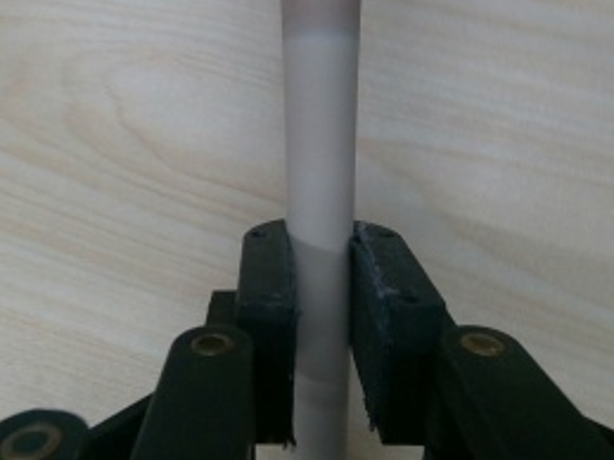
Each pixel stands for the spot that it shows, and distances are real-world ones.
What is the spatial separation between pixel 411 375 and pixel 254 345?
0.93 inches

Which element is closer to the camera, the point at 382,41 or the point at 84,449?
the point at 84,449

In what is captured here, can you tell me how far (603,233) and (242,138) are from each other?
95 mm

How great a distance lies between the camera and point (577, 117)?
13.8 centimetres

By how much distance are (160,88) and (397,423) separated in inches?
4.16

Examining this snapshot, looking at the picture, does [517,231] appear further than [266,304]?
Yes

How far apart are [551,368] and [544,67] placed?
0.255 feet

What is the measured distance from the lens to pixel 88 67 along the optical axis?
0.460 ft

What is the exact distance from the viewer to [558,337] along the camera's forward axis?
0.13 m

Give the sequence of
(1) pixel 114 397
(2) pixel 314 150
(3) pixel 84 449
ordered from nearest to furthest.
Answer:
1. (3) pixel 84 449
2. (2) pixel 314 150
3. (1) pixel 114 397

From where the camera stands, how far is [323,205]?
8.8 centimetres

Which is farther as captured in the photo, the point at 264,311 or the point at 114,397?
the point at 114,397

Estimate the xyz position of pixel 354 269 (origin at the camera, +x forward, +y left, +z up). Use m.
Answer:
(0.093, -0.008, -0.007)

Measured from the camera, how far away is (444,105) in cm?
13.9

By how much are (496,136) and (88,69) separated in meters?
0.11

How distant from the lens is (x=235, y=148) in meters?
0.14

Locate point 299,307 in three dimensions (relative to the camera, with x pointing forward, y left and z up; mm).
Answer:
(92, 1, -14)

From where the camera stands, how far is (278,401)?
3.05 inches

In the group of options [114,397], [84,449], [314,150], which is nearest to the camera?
[84,449]

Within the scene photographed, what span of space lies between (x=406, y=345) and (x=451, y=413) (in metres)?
0.01

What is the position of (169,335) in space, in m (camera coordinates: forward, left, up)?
(0.131, 0.036, -0.027)

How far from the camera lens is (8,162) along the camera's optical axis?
0.449 ft

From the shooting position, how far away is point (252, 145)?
0.450 feet
